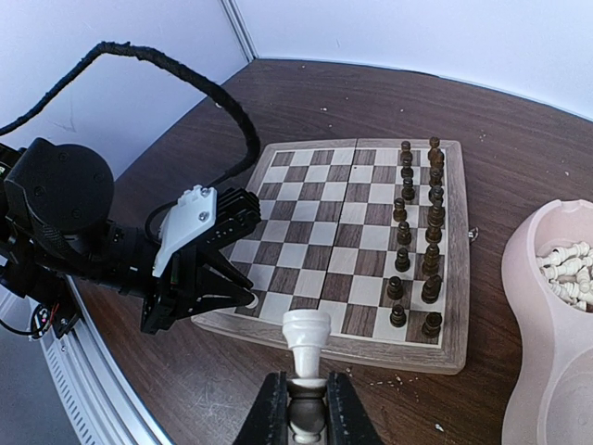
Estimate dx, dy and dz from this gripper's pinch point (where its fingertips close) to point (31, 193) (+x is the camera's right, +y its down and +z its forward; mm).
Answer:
(-152, -69, 38)

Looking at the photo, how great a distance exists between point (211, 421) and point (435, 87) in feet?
1.991

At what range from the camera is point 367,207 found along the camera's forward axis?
353mm

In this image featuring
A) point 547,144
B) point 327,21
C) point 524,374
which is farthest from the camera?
point 327,21

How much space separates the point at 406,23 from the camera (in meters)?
0.503

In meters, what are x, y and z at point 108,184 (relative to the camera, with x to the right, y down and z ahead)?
(-0.115, -0.022, 0.164)

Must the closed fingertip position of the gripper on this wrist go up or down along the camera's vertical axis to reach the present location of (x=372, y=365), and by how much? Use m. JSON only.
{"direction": "down", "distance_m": 0.083}

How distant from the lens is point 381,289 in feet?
0.950

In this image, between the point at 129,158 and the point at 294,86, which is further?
the point at 129,158

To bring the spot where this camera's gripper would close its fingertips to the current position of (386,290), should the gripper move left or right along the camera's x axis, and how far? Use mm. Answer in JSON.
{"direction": "right", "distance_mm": 80}

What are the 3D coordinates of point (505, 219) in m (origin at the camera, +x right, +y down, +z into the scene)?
(0.240, -0.001, 0.316)

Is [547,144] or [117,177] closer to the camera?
[547,144]

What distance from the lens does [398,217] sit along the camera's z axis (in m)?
0.326

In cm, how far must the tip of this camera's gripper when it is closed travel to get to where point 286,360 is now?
22.4

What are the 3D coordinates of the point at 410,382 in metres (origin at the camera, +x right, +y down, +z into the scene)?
(0.100, 0.149, 0.251)

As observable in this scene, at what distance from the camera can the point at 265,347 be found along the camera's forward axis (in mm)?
313

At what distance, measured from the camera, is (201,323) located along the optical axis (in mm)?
323

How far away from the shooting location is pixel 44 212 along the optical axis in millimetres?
132

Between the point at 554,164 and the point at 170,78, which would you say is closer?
the point at 554,164

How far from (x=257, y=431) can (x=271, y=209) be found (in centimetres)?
34.0

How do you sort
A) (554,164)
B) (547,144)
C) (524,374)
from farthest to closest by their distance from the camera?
(547,144), (554,164), (524,374)

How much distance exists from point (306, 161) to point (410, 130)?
170mm

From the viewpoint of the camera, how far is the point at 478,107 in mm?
441

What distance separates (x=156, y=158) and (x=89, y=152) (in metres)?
0.500

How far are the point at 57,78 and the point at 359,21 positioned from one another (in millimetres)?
651

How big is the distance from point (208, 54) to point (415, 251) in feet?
2.475

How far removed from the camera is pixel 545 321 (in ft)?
0.664
